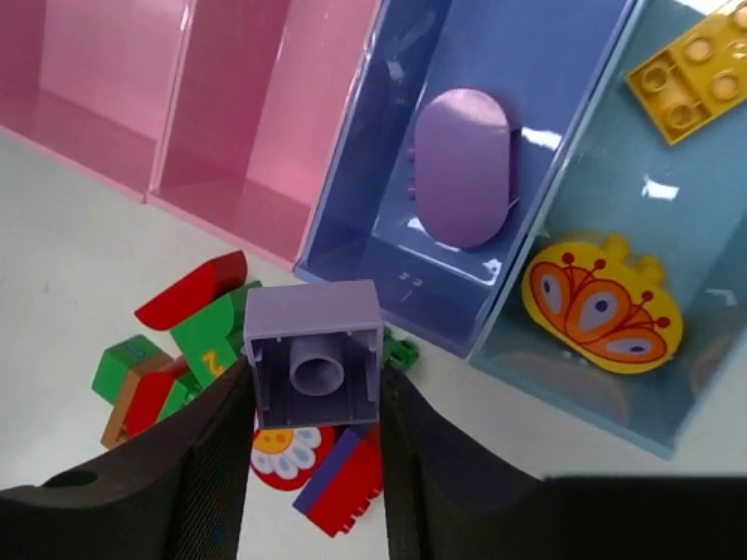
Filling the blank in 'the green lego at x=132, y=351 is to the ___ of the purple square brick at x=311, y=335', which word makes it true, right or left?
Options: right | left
left

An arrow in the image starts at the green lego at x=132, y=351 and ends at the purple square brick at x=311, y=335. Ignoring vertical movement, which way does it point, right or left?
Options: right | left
right

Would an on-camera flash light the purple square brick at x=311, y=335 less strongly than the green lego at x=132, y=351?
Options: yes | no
no

